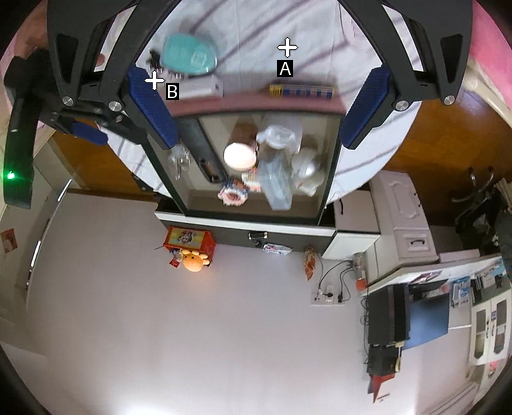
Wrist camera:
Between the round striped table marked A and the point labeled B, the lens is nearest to the round striped table marked A.
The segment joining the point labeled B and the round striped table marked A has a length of 19 centimetres.
